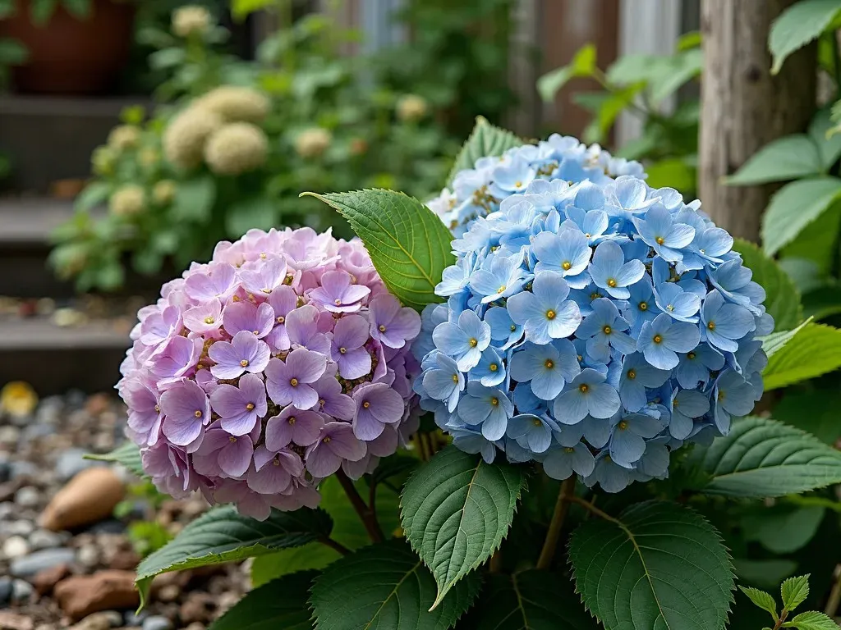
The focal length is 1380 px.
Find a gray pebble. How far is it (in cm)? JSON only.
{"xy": [40, 561], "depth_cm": 97.1}
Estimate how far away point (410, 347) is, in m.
0.670
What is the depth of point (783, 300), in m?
0.764
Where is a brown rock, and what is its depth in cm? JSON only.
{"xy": [97, 593], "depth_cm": 89.4}
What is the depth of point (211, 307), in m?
0.656
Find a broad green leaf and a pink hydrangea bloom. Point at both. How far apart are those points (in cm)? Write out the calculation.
Broad green leaf: at (232, 539), depth ≈ 71.3 cm
Pink hydrangea bloom: at (271, 372), depth ≈ 63.6 cm
Offset in the image plane ≈ 9.4 cm
Depth offset = 71.3 - 63.6 = 7.7 cm
Total distance = √(offset in the image plane² + depth offset²) = √(9.4² + 7.7²) = 12.2 cm
